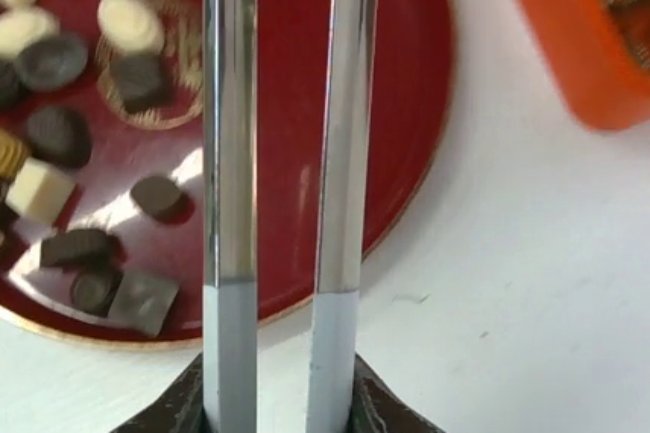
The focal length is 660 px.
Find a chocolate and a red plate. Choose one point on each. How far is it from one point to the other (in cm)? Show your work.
Chocolate: pixel (53, 58), depth: about 33.2 cm
Red plate: pixel (143, 148), depth: about 34.0 cm
Offset in the image plane: about 6.3 cm
Depth offset = 34.0 - 33.2 = 0.8 cm
Total distance = sqrt(offset in the image plane^2 + depth offset^2) = sqrt(6.3^2 + 0.8^2) = 6.4 cm
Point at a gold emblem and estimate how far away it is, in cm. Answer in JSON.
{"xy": [178, 12], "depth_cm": 34.4}
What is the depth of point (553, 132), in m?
0.334
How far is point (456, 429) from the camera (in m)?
0.324
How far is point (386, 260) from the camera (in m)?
0.333
